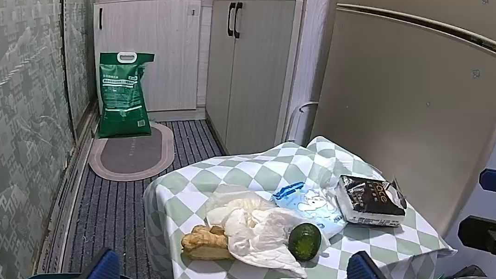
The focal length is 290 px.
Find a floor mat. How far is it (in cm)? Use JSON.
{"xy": [132, 157], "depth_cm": 117.8}
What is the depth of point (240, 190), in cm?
31.7
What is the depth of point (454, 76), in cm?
27.7
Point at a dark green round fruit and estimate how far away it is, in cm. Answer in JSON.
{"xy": [304, 242], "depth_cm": 22.9}
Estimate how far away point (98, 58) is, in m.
1.22
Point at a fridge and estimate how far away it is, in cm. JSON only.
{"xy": [418, 50], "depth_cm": 32.7}
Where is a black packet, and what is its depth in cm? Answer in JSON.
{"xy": [370, 198], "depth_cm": 27.2}
